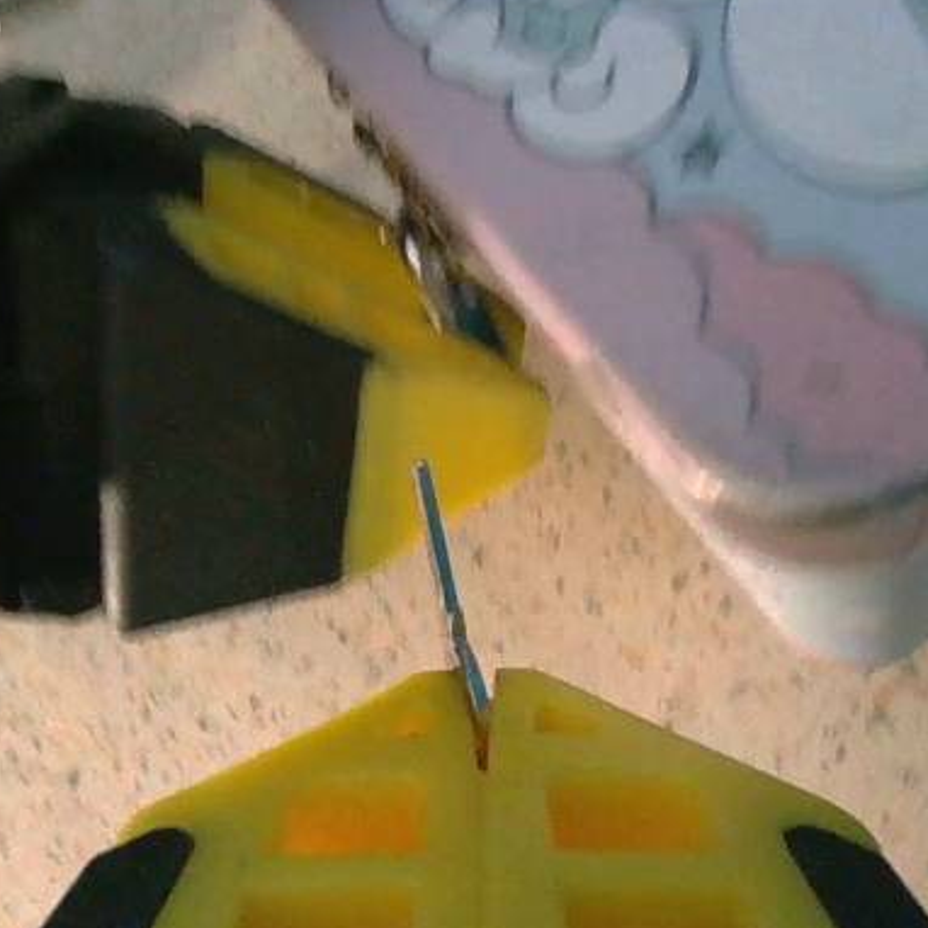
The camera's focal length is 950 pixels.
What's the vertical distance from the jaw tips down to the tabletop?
~9.6 centimeters.

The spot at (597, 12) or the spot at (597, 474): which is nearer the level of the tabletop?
The spot at (597, 474).

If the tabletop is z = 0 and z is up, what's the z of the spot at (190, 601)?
~8.7 centimeters.

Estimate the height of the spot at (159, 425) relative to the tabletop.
~10.3 centimeters.

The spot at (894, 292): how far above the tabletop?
~10.1 centimeters.

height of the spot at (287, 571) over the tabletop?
~8.1 centimeters.

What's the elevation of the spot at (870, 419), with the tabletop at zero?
~10.2 centimeters.

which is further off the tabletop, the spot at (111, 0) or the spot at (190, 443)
The spot at (190, 443).

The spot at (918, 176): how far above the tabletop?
~10.0 centimeters.

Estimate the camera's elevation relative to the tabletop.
~18.2 centimeters.

